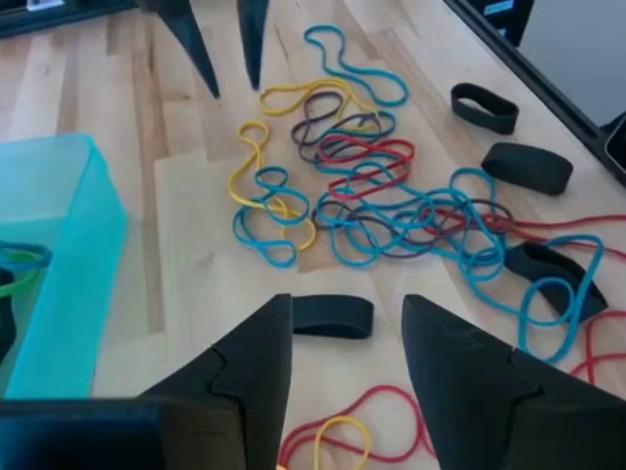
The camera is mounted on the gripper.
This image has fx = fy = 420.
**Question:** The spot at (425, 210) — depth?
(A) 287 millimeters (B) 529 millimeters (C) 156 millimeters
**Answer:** A

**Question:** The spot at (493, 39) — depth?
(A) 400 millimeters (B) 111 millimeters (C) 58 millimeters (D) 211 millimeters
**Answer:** A

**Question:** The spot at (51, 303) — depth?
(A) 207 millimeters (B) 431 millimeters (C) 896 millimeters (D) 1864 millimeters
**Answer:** A

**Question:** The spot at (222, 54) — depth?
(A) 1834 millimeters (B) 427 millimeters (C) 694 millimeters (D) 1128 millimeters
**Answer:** B

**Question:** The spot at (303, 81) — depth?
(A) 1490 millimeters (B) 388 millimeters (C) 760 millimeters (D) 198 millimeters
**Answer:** B

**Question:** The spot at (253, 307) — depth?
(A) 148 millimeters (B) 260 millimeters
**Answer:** B

